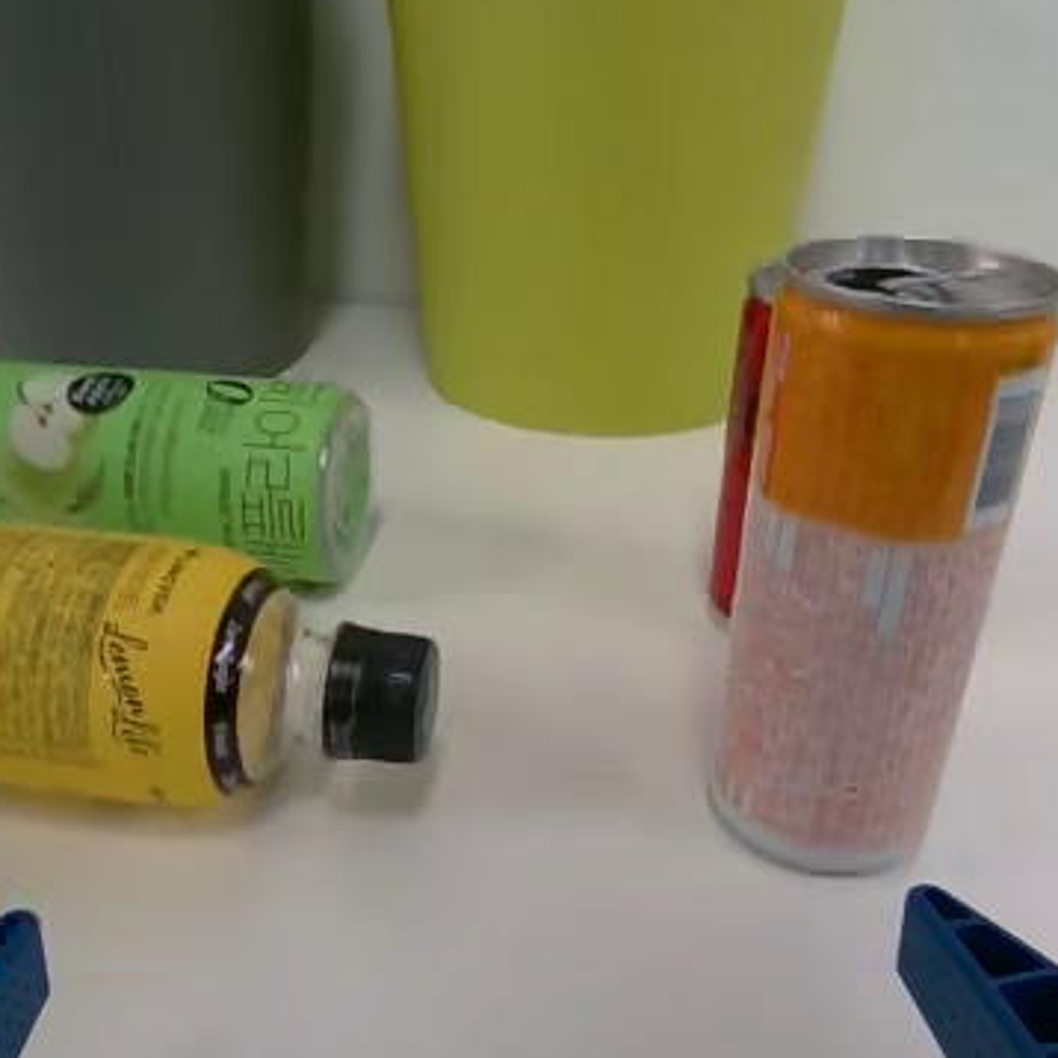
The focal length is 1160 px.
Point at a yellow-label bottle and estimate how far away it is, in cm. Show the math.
Position in the image: (125, 669)
Opposite edges: (83, 793), (110, 535)
Apparent size = sqrt((110 - 83)^2 + (793 - 535)^2) = 259 px
True size ≈ 6.0 cm
Distance from the camera = focal length * true size / apparent size = 1160 * 6.0 / 259 = 26.9 cm
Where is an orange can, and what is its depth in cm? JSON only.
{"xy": [893, 432], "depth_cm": 21.0}
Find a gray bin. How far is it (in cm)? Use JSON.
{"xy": [107, 72], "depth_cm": 44.2}
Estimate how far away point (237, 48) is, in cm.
46.3
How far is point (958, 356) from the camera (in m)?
0.201
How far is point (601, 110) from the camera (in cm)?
41.9
